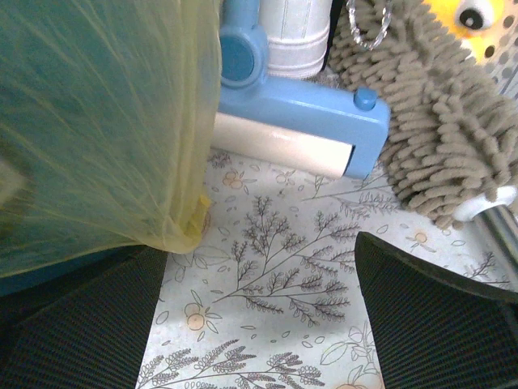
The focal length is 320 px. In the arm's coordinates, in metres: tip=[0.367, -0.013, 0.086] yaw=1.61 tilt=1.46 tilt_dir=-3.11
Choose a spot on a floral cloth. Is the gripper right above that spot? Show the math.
Floral cloth: pixel (261, 309)
Going straight down, the gripper lands at: (254, 286)
Error right in the picture ≈ 0.005 m
Error up in the picture ≈ -0.015 m
Picture right, in the arm's axes = (cos(yaw), sin(yaw)) = (cos(1.61), sin(1.61)) = (-0.039, 0.999)
Picture up, in the arm's axes = (-sin(yaw), cos(yaw)) = (-0.999, -0.039)
Move = error right × picture right + error up × picture up = 0.005 × (-0.039, 0.999) + (-0.015) × (-0.999, -0.039) = (0.015, 0.006) m
New position = tip + move = (0.367, -0.013) + (0.015, 0.006) = (0.382, -0.007) m
Distance to move = √(0.015² + 0.006²) = 0.016 m
Lined up (within 0.02 m)? 0.016 < 0.02, so yes
